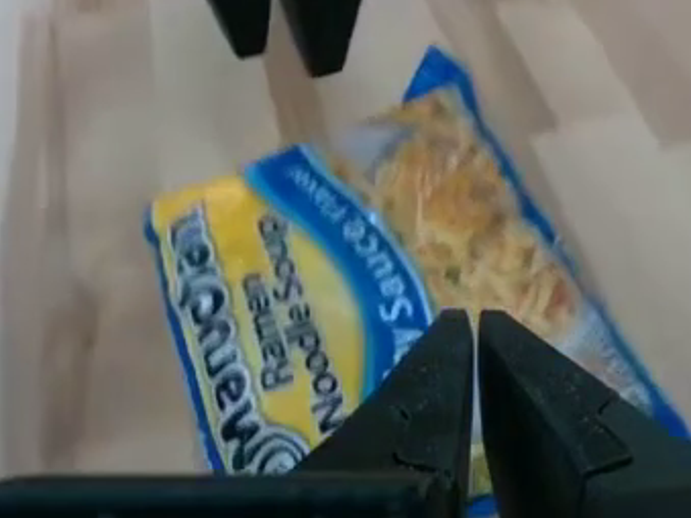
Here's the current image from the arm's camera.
Along the camera's viewing axis, the spot at pixel (137,172) is 25 cm out.
The z-distance from the camera to the spot at pixel (471,284) is 17 cm.
The scene depth at the spot at pixel (459,337) is 9 cm.
The difference in camera distance, the spot at pixel (27,272) minus the spot at pixel (651,306), is 4 cm.
The spot at pixel (202,461) has a depth from the camera of 19 cm.
